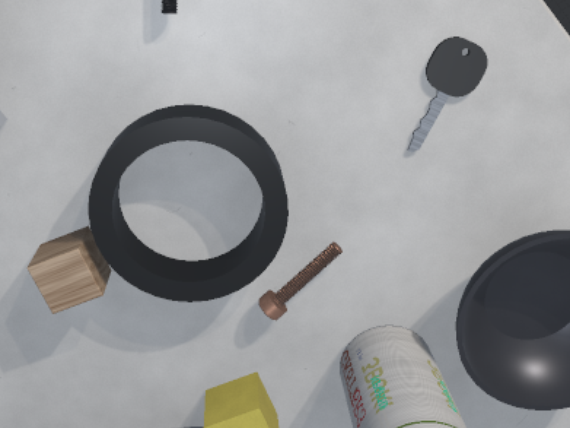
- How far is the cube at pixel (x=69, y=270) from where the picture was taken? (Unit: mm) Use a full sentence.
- The cube at pixel (x=69, y=270) sits 351 millimetres from the camera.
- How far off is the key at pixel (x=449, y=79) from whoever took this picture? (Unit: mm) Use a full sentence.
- From the viewpoint of this photo, the key at pixel (x=449, y=79) is 354 millimetres away.
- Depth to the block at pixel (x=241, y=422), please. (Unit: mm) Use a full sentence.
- The estimated depth of the block at pixel (x=241, y=422) from the camera is 389 millimetres.
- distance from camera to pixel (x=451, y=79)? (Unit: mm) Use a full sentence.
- Measured from the camera, pixel (x=451, y=79) is 354 millimetres away.
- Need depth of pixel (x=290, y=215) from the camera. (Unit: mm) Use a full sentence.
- Pixel (x=290, y=215) lies at roughly 379 millimetres from the camera.
